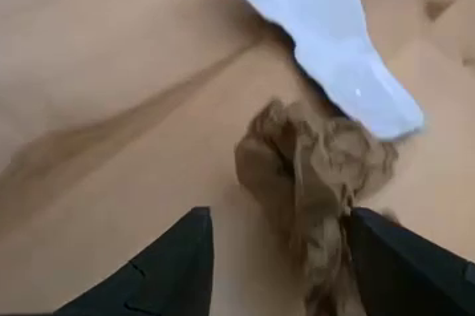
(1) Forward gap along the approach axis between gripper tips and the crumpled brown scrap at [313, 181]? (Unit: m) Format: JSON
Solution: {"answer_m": 0.009}
